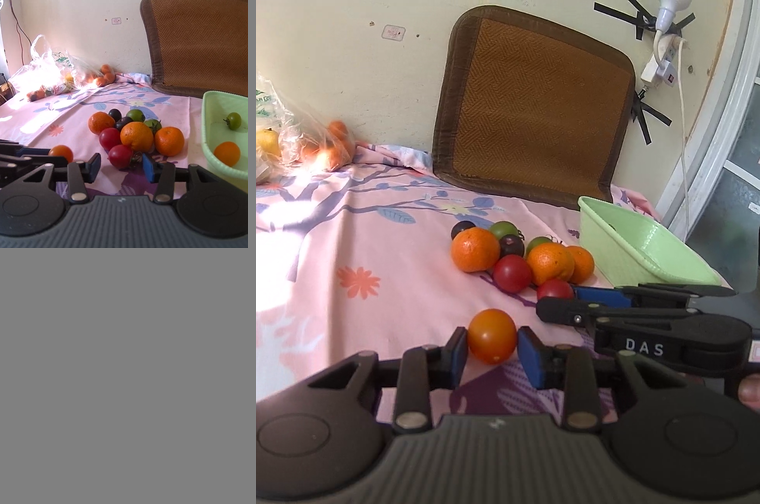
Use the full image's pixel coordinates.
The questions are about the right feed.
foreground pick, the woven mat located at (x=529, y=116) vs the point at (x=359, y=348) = The point at (x=359, y=348).
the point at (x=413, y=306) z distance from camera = 17.4cm.
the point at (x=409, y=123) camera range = 40.9cm.
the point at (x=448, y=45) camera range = 35.0cm.
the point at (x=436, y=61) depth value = 36.4cm.
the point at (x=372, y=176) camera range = 34.0cm.
